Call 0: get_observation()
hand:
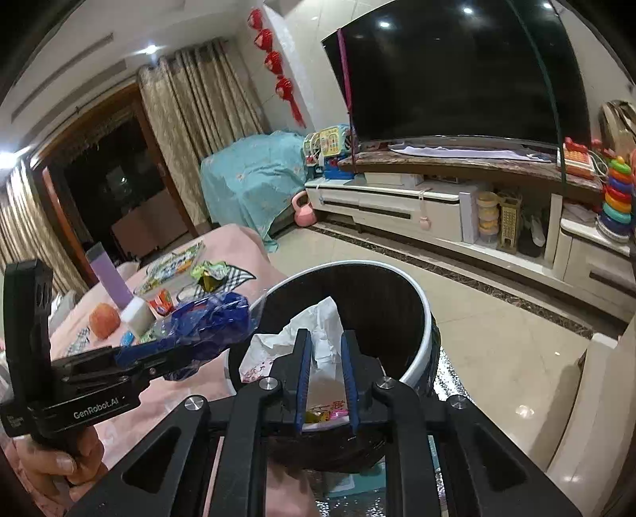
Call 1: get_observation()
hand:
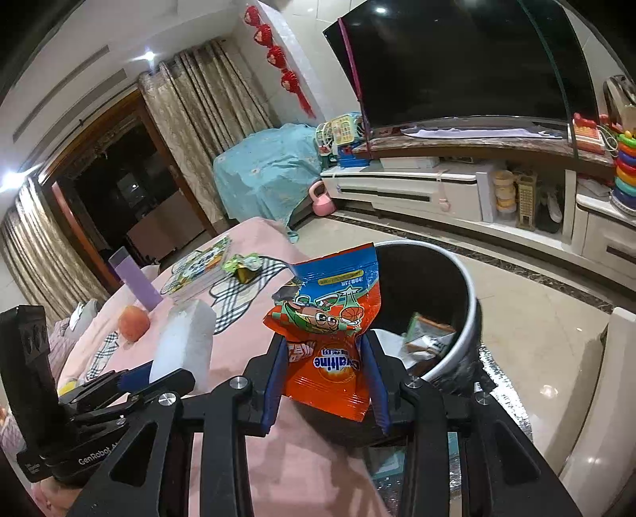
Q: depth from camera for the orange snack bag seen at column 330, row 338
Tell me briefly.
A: It's about 118 mm away.
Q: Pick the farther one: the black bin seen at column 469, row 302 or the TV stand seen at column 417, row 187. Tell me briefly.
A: The TV stand, by depth.
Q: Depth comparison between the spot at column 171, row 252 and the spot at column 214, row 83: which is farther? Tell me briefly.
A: Farther: the spot at column 171, row 252
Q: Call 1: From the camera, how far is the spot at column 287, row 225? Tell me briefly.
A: 1768 mm, roughly.
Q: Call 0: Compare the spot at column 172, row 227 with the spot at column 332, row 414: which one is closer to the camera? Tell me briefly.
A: The spot at column 332, row 414 sits closer.
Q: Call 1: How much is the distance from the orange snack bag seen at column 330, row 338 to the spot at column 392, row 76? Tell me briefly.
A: Just about 1254 mm.
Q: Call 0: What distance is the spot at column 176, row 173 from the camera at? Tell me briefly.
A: I'd estimate 1964 mm.
